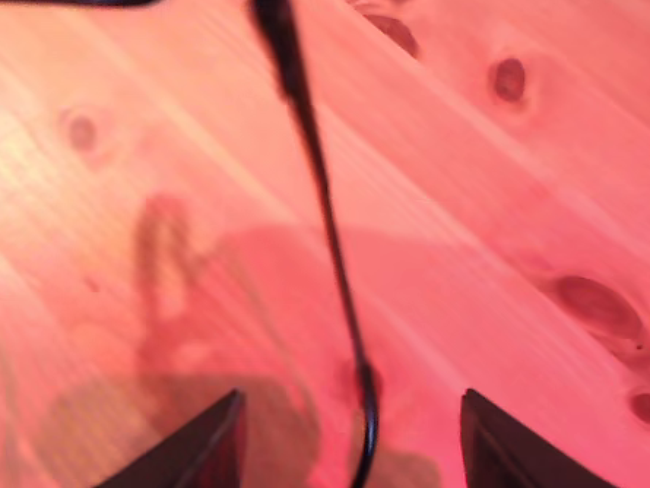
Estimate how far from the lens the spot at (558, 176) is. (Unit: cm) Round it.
Roughly 28 centimeters from the viewpoint.

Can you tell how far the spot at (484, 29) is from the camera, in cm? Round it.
The spot at (484, 29) sits about 31 centimeters away.

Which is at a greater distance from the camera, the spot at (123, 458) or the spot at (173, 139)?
I'd go with the spot at (173, 139).

